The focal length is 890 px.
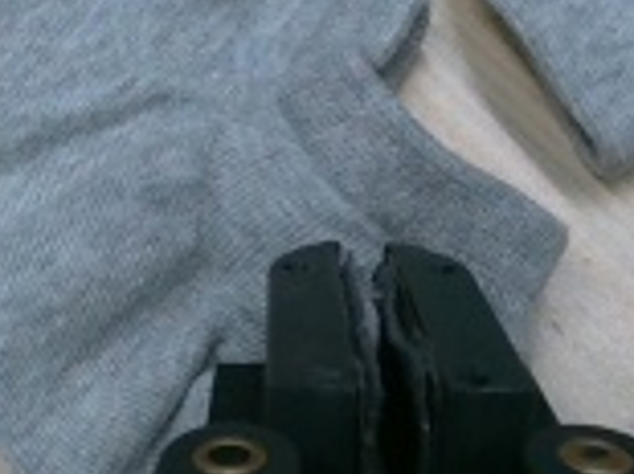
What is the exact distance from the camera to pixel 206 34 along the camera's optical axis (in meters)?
0.121

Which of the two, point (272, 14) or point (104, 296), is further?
point (272, 14)

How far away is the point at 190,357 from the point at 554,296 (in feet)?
0.163

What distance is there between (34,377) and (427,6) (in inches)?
3.14

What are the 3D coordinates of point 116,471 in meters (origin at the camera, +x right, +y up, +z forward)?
(-0.021, -0.025, 0.092)

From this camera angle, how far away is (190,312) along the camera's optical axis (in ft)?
0.323

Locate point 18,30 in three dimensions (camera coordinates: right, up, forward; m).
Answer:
(-0.041, 0.028, 0.121)

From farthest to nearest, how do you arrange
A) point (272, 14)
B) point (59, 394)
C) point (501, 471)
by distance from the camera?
point (272, 14) → point (59, 394) → point (501, 471)

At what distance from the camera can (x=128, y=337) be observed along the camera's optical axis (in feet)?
0.319

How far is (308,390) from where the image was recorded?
2.77 inches

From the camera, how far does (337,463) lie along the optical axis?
0.071m

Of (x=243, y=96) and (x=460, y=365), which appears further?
(x=243, y=96)

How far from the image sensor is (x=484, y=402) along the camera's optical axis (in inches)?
2.73

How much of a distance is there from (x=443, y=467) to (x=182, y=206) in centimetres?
4.7

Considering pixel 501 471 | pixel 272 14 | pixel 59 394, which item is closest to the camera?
pixel 501 471

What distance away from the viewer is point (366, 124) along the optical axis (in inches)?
4.07

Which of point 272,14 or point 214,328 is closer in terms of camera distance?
point 214,328

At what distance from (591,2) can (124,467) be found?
8.7cm

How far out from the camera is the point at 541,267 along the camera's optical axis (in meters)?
0.103

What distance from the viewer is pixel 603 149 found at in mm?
122

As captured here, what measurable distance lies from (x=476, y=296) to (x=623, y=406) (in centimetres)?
4.1

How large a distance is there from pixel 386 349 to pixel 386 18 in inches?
2.28

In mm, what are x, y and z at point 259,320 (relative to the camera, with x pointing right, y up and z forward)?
(-6, -9, 98)
